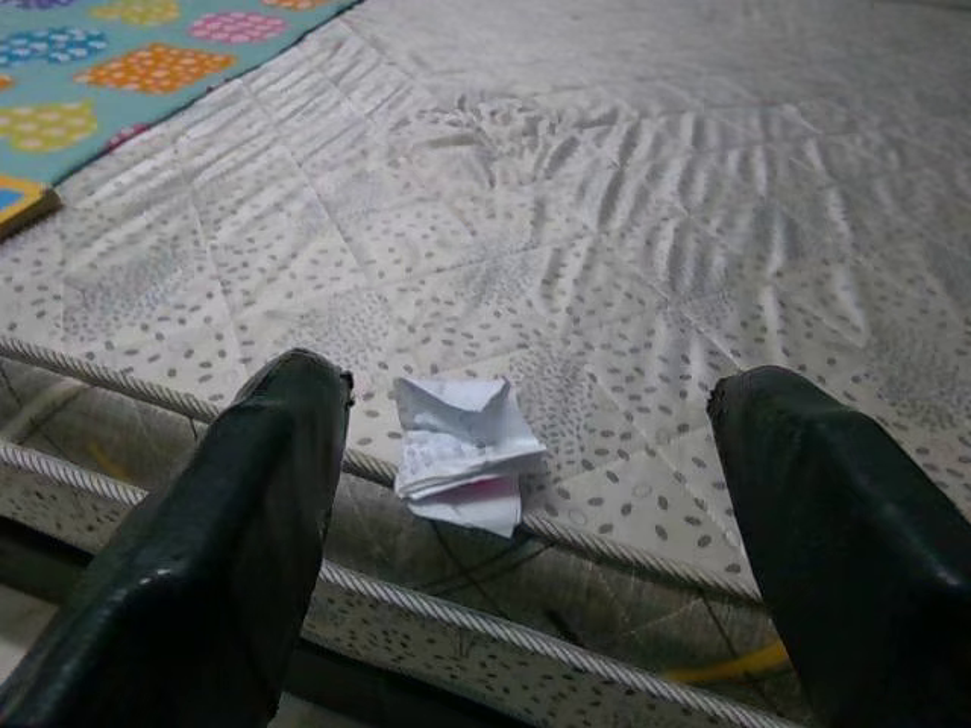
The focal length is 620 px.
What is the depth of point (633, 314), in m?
0.43
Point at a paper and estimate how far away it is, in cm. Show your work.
Position in the image: (471, 443)
Opposite edges: (468, 524), (470, 380)
Span in pixels = √((470 − 468)² + (524 − 380)²) = 144 px
Physical span ≈ 7.5 cm
Distance from the camera = focal length × physical span ÷ span in pixels = 620 × 7.5 ÷ 144 = 32.3 cm
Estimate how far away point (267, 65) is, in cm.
73.7
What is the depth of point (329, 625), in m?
0.41
